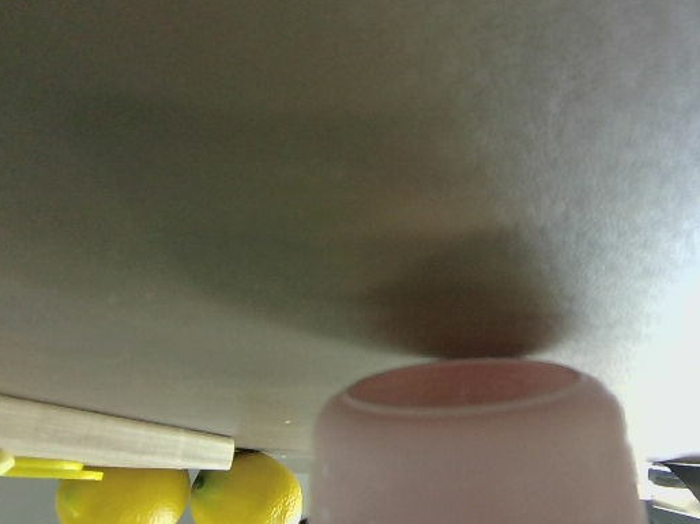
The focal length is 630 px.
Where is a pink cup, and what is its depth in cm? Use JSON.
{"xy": [490, 441], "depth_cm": 9.4}
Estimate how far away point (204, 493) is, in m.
0.422
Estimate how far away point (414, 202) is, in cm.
7.0
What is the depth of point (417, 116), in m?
0.054
